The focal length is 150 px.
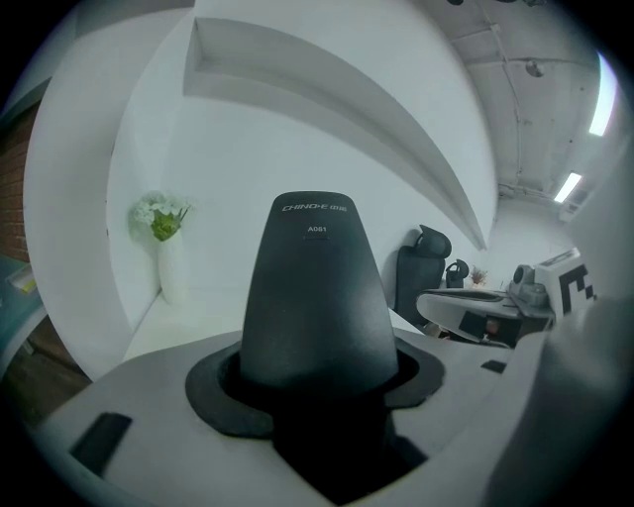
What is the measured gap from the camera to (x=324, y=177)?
0.467m

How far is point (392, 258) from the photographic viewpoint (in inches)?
30.98

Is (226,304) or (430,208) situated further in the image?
(430,208)

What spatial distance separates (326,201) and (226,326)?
382mm

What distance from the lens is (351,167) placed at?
0.498 m

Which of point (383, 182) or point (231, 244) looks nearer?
point (231, 244)

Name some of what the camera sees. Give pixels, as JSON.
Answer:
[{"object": "telephone", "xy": [314, 297]}]

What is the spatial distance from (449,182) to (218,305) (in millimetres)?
1312

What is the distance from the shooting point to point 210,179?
324mm

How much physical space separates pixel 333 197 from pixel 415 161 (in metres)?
0.866

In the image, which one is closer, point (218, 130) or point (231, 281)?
point (218, 130)

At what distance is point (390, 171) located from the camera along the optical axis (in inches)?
23.13

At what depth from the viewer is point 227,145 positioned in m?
0.312

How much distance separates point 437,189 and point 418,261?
54.2 cm

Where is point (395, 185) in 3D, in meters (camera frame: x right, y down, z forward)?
(0.366, -0.318, 0.628)

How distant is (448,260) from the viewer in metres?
1.187

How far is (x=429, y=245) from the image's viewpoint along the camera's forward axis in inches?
29.91

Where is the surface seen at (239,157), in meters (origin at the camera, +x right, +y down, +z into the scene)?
(-0.216, -0.259, 0.339)
